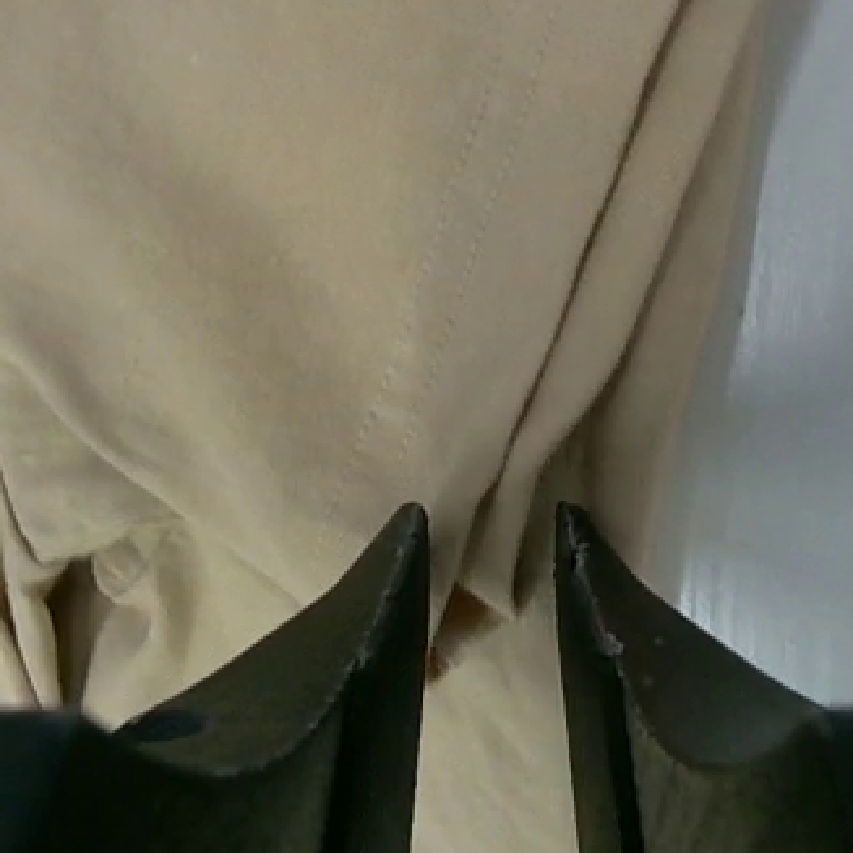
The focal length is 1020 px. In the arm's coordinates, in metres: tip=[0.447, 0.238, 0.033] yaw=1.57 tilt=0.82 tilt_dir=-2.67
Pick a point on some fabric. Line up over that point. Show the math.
Fabric: at (486, 533)
Where the gripper would land: (498, 525)
Error right in the image: about -0.002 m
Error up in the image: about -0.001 m
Image right, in the arm's axes = (cos(yaw), sin(yaw)) = (cos(1.57), sin(1.57)) = (0.001, 1.000)
Image up, in the arm's axes = (-sin(yaw), cos(yaw)) = (-1.000, 0.001)
Move = error right * image right + error up * image up = -0.002 * (0.001, 1.000) + (-0.001) * (-1.000, 0.001) = (0.001, -0.002) m
New position = tip + move = (0.447, 0.238) + (0.001, -0.002) = (0.448, 0.236) m
Length of the move = sqrt(0.001^2 + (-0.002)^2) = 0.002 m
Lined up to begin with (within 0.02 m)? 0.002 < 0.02, so yes
